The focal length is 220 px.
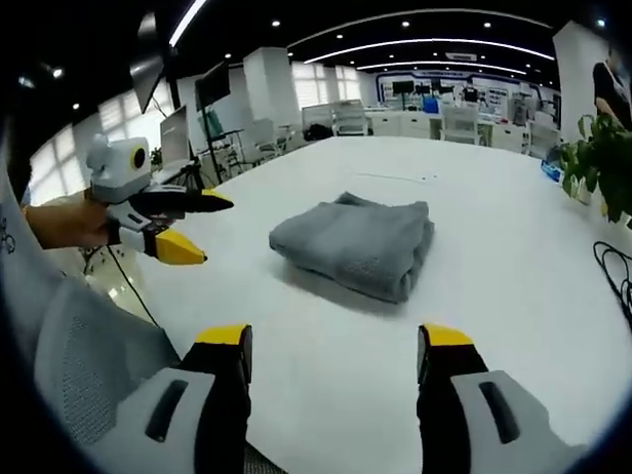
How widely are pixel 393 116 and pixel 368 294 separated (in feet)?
9.311

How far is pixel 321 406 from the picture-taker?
14.6 centimetres

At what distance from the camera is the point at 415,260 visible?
269mm

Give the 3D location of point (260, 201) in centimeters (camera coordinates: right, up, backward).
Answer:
(-14.4, 9.0, -53.8)

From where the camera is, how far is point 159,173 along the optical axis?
795 mm

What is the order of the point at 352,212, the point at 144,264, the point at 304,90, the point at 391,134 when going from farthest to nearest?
the point at 304,90 > the point at 391,134 > the point at 144,264 > the point at 352,212

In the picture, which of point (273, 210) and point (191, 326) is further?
point (273, 210)

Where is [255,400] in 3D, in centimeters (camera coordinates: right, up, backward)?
(-5.9, -15.4, -15.5)

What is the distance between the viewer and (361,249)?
0.244 meters

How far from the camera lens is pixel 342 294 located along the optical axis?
0.250 metres

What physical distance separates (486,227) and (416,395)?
0.301 m

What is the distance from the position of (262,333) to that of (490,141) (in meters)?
2.879

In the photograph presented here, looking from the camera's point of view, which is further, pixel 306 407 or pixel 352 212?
pixel 352 212

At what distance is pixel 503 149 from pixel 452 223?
2.512 meters

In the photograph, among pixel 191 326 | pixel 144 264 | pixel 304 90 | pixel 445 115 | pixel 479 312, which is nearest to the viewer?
pixel 479 312

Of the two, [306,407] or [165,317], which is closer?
[306,407]

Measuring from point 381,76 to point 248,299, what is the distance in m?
7.564

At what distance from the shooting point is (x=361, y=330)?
0.205 meters

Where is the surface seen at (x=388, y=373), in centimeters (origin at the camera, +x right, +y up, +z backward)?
(6.3, -12.5, -16.0)

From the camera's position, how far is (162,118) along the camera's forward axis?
3179 mm

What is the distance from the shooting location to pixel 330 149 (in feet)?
3.034

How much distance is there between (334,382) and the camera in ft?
0.539

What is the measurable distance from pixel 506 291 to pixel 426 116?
2.707 metres
